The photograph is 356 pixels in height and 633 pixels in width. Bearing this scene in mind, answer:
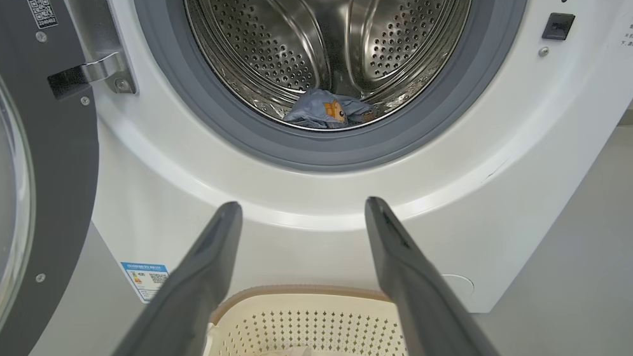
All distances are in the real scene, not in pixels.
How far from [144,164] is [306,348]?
13.02 inches

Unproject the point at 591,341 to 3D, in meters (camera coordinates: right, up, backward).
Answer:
(0.433, -0.259, -0.502)

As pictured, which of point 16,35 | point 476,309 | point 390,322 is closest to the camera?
point 16,35

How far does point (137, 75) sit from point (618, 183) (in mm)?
1122

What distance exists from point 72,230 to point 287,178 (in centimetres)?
20.2

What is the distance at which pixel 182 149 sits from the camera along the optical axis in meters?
0.33

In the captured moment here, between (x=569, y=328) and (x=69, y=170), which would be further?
(x=569, y=328)

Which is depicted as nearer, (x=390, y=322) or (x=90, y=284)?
(x=390, y=322)

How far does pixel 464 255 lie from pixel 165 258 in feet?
1.29

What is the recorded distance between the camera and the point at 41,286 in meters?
0.24

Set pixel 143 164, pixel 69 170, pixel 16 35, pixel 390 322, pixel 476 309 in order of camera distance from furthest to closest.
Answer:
1. pixel 476 309
2. pixel 390 322
3. pixel 143 164
4. pixel 69 170
5. pixel 16 35

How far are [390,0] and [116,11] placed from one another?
1.416 ft

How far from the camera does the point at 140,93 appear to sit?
0.29 metres

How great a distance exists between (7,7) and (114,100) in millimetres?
124

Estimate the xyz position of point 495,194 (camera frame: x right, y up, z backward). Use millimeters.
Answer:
(196, -18, -349)

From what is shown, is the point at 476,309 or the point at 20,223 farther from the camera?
the point at 476,309

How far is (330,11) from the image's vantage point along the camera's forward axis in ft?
1.74

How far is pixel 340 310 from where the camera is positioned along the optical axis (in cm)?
43.5

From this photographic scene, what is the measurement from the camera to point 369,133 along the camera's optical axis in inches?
13.54

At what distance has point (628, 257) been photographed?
0.63 meters

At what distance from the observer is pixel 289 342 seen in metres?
0.47

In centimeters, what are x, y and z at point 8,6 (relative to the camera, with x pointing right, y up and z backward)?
(-18.8, 10.4, -17.3)

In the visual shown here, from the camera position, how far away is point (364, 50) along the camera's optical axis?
1.896ft
